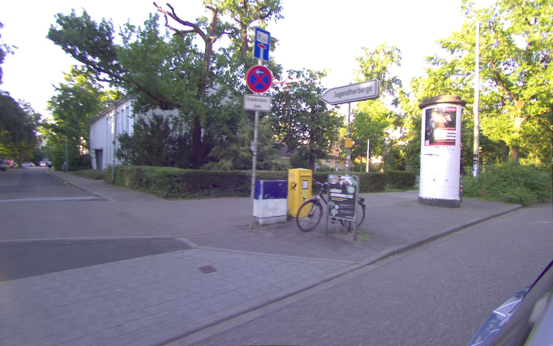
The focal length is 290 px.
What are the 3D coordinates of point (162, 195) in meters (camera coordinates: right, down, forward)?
(-4.18, 0.93, 10.83)

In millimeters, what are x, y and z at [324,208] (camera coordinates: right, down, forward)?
(1082, 765, 5953)

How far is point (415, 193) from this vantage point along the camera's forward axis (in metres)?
15.8

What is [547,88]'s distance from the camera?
17249mm

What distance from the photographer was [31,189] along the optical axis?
14158 mm

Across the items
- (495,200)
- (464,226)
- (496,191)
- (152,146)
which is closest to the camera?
(464,226)

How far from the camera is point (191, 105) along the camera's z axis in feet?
51.7

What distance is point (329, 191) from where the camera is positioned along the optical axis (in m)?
6.06

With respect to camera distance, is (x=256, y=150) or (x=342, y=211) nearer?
(x=342, y=211)

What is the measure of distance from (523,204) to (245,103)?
14.0m

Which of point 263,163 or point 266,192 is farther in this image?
point 263,163

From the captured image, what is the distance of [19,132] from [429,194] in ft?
126

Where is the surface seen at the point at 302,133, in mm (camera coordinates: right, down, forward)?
(2958, -3455, 28050)

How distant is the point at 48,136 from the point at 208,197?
249 ft

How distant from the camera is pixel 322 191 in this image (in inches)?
251

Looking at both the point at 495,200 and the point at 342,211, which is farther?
the point at 495,200

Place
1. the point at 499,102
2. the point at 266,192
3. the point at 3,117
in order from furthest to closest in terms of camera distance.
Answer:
the point at 3,117, the point at 499,102, the point at 266,192

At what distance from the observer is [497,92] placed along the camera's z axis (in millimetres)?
20368

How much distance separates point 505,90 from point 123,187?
2583 cm

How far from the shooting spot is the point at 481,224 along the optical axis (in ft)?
26.9

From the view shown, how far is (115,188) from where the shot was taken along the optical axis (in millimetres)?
14171

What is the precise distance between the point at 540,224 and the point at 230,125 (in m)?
15.2

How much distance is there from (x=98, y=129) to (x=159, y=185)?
98.8 ft
